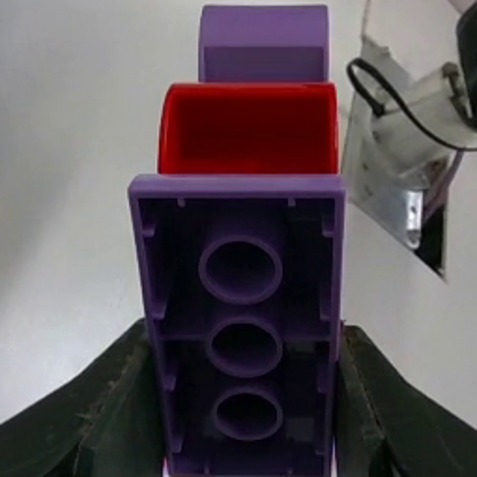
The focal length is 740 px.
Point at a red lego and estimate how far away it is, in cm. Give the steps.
Location: (221, 128)
Endpoints: (161, 128), (337, 128)
Size in the image = 337 - 161 = 176 px
Real size ≈ 3.1 cm
Depth = focal length · real size / size in the image = 740 · 3.1 / 176 = 13.0 cm
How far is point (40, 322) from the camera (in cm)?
34.4
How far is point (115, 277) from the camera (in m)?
0.384
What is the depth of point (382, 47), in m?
0.691
